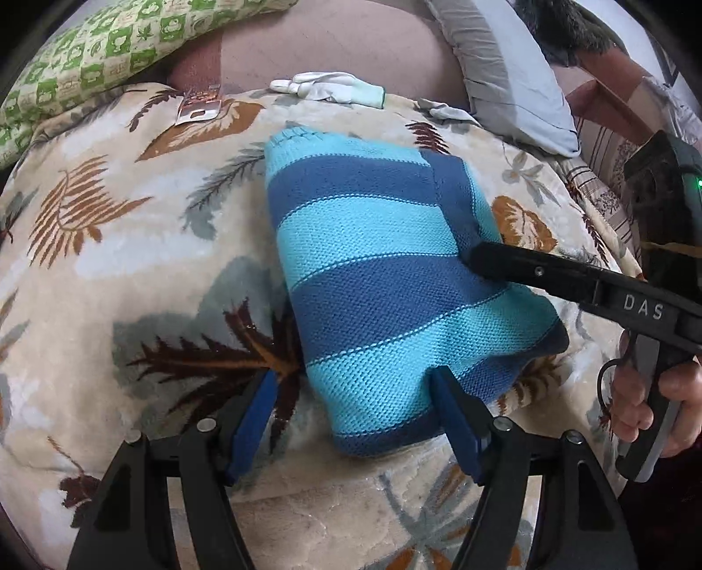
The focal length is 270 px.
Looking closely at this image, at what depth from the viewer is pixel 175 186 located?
0.177 meters

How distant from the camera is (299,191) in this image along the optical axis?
0.130 m

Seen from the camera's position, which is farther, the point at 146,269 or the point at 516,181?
the point at 516,181

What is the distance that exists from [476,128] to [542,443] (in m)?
0.476

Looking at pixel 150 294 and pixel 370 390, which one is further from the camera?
pixel 150 294

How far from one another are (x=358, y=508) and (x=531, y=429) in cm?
13.6

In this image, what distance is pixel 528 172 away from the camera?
37.4 cm

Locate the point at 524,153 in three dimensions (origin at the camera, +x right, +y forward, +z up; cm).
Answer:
(33.4, 37.9, 28.7)

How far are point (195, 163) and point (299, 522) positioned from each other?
280 millimetres

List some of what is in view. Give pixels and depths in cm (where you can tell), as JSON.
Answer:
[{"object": "white glove", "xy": [329, 84], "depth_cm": 31.3}, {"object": "grey pillow", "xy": [508, 75]}, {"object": "folded knit sweater", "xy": [386, 279], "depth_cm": 11.6}, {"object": "pink cushion", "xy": [341, 44]}, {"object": "leaf-patterned blanket", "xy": [109, 244]}, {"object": "green checked pillow", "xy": [87, 51]}]

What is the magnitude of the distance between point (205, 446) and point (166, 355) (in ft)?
0.273

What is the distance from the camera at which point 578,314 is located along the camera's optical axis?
22.4cm

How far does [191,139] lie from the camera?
211mm

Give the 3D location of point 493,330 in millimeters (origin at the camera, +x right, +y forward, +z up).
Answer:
(69, 117, -13)

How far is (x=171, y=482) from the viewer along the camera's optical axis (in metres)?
0.083

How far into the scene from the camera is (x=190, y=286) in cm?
14.5

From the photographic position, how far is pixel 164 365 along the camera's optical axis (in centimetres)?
11.9

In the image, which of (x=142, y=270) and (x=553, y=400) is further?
(x=553, y=400)
